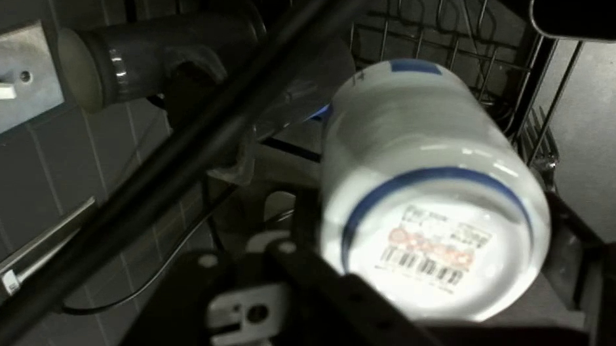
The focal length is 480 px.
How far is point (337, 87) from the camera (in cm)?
37.7
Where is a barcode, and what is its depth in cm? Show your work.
Position in the image: (396, 257)
Edge pixels: (384, 252), (460, 279)
Apparent span = sqrt((460 - 384)^2 + (279 - 252)^2) = 81 px
True span ≈ 2.6 cm
Distance = focal length * true span / apparent span = 480 * 2.6 / 81 = 15.4 cm
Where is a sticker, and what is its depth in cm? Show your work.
Position in the image: (434, 245)
Edge pixels: (388, 234), (472, 262)
Apparent span = sqrt((472 - 388)^2 + (262 - 234)^2) = 89 px
True span ≈ 2.7 cm
Distance = focal length * true span / apparent span = 480 * 2.7 / 89 = 14.6 cm
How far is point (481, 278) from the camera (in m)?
0.147
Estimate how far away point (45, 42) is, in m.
0.362
